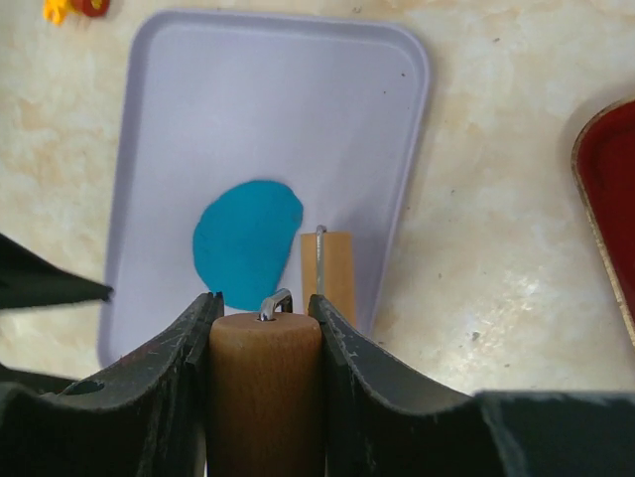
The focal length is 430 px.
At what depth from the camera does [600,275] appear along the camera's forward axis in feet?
0.862

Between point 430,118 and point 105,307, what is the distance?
30.1 centimetres

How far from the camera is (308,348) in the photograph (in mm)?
103

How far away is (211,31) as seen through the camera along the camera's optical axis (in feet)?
1.010

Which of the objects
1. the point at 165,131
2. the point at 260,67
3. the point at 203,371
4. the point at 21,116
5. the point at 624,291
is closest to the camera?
the point at 203,371

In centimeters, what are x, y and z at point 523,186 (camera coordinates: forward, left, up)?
(26.8, -12.2, 3.1)

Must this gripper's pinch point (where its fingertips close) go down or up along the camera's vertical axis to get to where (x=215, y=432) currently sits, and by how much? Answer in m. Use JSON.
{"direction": "down", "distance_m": 0.025}

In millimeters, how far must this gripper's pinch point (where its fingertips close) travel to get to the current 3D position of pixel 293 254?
161

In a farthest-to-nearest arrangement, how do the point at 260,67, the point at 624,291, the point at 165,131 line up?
the point at 165,131 > the point at 260,67 > the point at 624,291

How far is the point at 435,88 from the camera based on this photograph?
274mm

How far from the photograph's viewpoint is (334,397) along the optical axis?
95 millimetres

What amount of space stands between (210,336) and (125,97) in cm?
28.6

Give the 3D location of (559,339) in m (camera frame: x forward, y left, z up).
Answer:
(0.272, -0.145, -0.061)

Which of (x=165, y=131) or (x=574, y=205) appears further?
(x=165, y=131)

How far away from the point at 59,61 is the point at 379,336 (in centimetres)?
34.6

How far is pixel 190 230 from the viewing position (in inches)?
12.95

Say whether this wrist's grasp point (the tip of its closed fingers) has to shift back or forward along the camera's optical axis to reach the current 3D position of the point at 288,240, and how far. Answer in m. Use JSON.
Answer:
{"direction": "forward", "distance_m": 0.159}

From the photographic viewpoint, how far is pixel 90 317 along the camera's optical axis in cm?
36.8

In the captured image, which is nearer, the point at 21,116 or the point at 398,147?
the point at 398,147

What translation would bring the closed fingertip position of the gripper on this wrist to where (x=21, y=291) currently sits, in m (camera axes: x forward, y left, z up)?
(0.007, 0.096, 0.001)

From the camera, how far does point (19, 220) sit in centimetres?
37.9

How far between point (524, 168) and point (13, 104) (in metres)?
0.421

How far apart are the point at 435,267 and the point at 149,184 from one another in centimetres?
22.5

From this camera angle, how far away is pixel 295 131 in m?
0.299

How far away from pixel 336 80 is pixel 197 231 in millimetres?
150

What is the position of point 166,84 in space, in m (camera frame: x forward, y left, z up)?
(0.322, 0.117, 0.119)

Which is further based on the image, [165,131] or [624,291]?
[165,131]
